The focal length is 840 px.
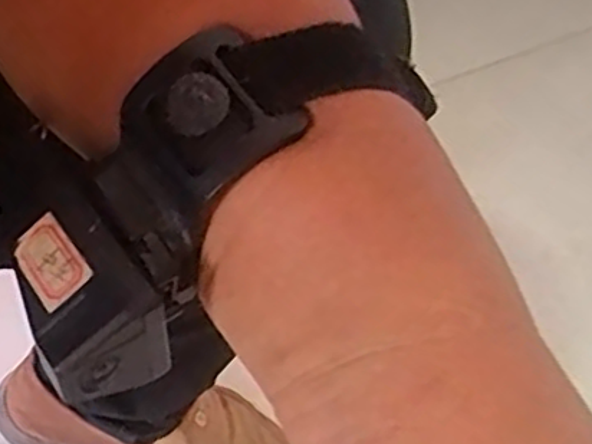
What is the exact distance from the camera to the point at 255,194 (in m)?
0.188

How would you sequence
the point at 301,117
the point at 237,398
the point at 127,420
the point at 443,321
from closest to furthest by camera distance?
the point at 443,321, the point at 301,117, the point at 127,420, the point at 237,398

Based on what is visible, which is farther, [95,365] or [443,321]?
[95,365]

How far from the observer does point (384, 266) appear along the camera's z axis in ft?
0.564

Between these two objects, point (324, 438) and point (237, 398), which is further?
point (237, 398)

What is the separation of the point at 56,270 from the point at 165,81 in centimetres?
5.2

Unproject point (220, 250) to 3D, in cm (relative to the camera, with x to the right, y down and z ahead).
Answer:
(-1.8, 0.7, 19.9)

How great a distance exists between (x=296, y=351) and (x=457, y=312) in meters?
0.036

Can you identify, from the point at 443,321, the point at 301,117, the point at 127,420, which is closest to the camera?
the point at 443,321

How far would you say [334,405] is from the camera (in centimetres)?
17.7

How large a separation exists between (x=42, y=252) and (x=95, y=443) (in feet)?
1.568

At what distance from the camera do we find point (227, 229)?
0.639 ft

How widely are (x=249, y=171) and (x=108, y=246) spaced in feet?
0.128

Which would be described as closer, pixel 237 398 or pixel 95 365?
pixel 95 365

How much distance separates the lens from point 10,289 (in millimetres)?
733

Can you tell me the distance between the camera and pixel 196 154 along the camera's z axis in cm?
18.8

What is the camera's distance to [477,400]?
0.160 metres

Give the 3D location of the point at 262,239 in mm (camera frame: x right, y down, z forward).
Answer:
(-8, 4, 187)

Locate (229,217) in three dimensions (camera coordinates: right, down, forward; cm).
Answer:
(-1.5, -0.1, 19.2)

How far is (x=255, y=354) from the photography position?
0.200 m

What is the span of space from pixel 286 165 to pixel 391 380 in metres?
0.052

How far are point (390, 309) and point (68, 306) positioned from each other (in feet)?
0.242

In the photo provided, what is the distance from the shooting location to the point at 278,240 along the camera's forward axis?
0.184 m
